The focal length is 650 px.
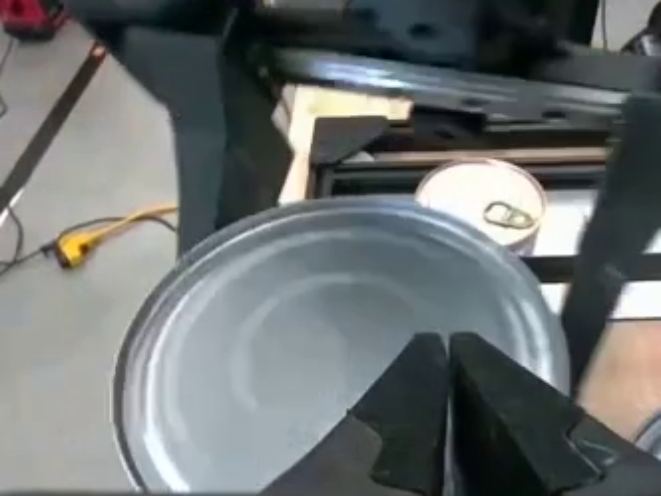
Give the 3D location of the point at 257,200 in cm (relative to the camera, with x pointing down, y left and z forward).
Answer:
(-1.2, 1.8, 17.1)

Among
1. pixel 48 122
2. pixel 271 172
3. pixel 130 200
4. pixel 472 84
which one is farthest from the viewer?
pixel 48 122

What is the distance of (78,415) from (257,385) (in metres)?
1.39

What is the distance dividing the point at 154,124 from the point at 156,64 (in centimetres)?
201.0

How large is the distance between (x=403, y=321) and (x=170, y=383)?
0.149ft

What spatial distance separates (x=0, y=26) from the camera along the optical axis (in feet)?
8.69

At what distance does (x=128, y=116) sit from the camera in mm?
2140

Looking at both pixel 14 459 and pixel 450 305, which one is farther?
pixel 14 459

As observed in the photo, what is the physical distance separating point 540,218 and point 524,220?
1.0 cm

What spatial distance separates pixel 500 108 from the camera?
0.15 metres

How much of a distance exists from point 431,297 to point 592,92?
2.48 inches

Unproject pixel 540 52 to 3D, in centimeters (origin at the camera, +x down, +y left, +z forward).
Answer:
(-4.6, -5.0, 14.9)

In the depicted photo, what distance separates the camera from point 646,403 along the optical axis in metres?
0.20

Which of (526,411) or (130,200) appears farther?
(130,200)

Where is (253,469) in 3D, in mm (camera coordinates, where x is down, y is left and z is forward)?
(40, 13, 117)

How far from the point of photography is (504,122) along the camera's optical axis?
19.95 inches

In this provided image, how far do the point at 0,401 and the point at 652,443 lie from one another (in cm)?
151.9

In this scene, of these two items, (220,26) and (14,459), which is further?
(14,459)

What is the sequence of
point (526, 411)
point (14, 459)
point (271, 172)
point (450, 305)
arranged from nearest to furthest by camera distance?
1. point (526, 411)
2. point (450, 305)
3. point (271, 172)
4. point (14, 459)

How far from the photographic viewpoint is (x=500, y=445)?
0.07 metres

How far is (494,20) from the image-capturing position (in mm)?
141

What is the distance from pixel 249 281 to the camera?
0.13m

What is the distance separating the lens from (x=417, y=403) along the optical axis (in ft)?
0.25
